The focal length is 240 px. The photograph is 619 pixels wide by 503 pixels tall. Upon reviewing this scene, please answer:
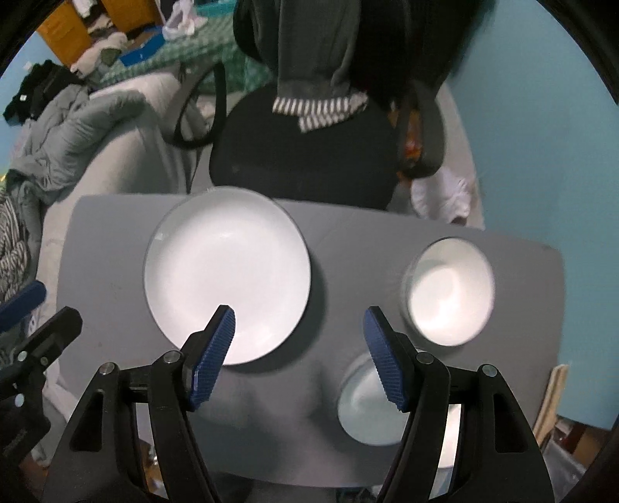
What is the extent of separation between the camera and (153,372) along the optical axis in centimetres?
6.3

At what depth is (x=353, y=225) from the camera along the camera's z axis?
268 millimetres

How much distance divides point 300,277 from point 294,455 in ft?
0.767

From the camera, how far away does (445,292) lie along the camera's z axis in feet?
0.805

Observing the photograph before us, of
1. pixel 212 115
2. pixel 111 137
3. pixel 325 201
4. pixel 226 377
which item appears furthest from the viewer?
pixel 212 115

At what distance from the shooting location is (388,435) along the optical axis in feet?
0.592

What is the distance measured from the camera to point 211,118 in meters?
1.094

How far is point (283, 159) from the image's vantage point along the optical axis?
21.18 inches

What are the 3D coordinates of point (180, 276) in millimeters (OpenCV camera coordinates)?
(-134, 29, 239)

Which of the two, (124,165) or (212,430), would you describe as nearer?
(212,430)

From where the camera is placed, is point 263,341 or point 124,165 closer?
point 263,341

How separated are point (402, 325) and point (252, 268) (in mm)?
180

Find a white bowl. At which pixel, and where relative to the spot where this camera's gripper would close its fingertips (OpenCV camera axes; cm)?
(449, 290), offset (17.9, 1.2, 11.6)

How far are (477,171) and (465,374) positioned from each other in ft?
2.553

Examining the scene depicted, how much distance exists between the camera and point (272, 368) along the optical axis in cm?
24.1

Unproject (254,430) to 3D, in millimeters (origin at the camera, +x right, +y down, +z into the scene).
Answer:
(-56, 220, 226)

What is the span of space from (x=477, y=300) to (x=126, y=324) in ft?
1.451

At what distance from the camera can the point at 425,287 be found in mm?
249
